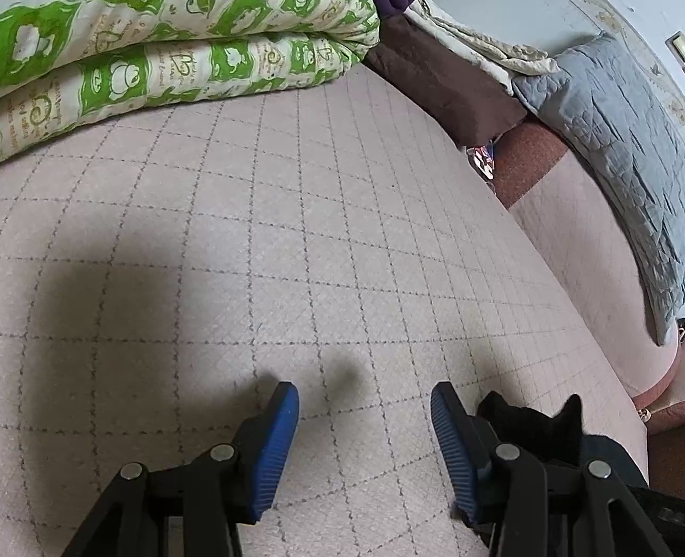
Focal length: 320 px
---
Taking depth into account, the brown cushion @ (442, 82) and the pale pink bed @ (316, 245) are 0.39 m apart.
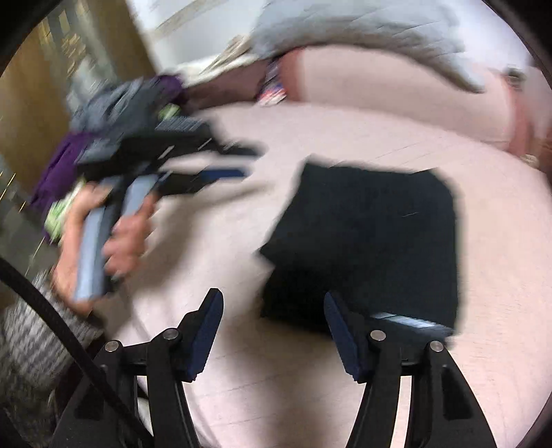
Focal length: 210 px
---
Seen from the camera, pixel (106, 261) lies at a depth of 0.13 m.
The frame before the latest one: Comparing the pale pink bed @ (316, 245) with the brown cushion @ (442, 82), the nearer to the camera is the pale pink bed.
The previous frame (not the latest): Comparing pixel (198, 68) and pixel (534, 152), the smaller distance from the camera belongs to pixel (198, 68).
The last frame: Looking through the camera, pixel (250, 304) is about 0.19 m away.
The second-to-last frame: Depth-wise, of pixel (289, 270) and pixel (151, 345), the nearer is pixel (151, 345).
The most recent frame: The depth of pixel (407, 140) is 0.30 m.
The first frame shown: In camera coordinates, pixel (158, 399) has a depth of 0.10 m.
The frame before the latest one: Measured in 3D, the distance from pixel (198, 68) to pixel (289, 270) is 0.15 m.
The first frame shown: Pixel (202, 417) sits 0.10 m from the camera.
